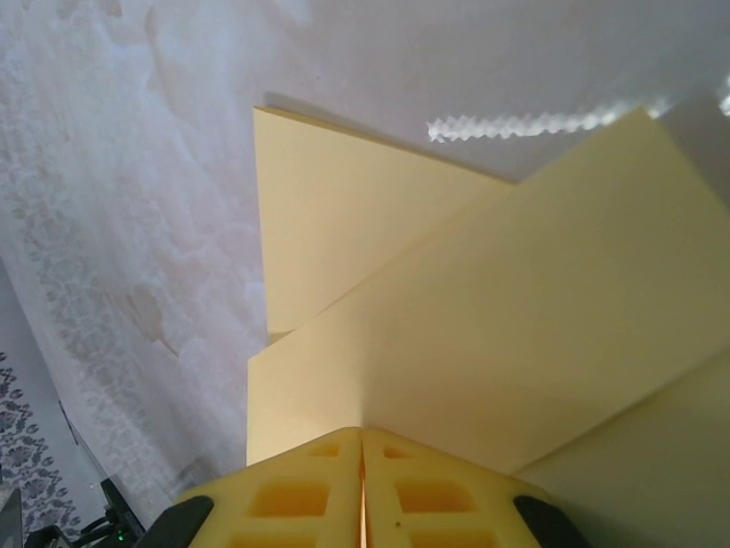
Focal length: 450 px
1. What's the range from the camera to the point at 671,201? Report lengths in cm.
roughly 4.1 centimetres
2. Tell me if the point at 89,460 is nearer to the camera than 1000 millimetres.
yep
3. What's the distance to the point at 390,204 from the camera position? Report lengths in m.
roughly 0.066 metres
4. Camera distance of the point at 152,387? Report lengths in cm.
roughly 20.5 centimetres
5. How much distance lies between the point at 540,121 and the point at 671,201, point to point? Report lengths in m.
roughly 0.015 metres
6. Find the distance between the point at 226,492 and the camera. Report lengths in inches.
roughly 2.5 inches
